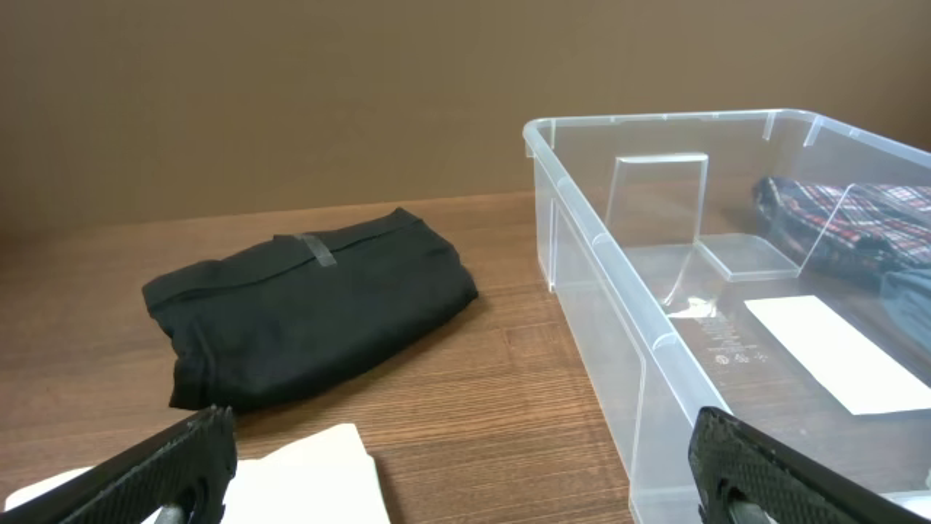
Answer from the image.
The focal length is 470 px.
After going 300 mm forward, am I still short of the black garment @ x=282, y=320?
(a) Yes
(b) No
(b) No
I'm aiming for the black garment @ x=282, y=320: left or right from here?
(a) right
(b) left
(b) left
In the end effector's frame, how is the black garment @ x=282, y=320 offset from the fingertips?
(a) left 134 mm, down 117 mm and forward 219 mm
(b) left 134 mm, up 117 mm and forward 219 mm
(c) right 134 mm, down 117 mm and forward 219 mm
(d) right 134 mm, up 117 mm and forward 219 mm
(a) left 134 mm, down 117 mm and forward 219 mm
